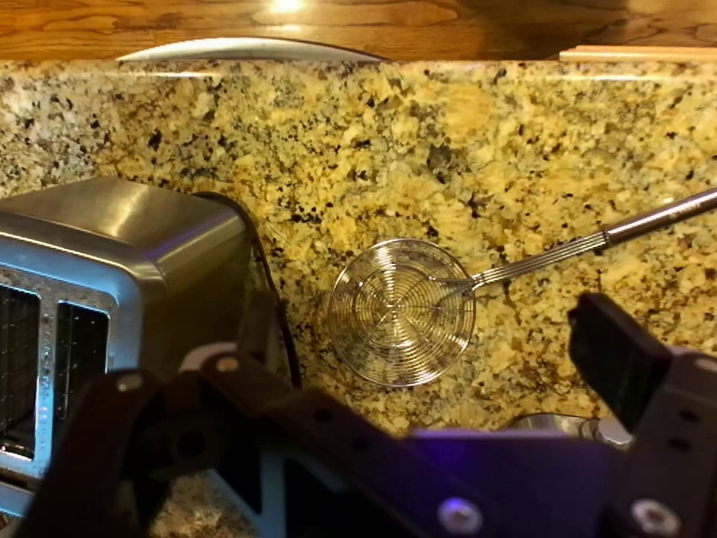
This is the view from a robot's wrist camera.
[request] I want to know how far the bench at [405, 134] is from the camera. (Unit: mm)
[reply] About 520 mm from the camera.
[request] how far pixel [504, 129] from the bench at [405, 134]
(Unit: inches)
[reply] Somewhere around 3.5 in.
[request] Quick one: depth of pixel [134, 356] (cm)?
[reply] I'd estimate 39.5 cm.
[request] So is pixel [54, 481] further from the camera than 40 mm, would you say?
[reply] yes
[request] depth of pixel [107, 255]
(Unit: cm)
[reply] Estimated at 38.4 cm.
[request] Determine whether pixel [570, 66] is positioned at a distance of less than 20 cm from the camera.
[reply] no
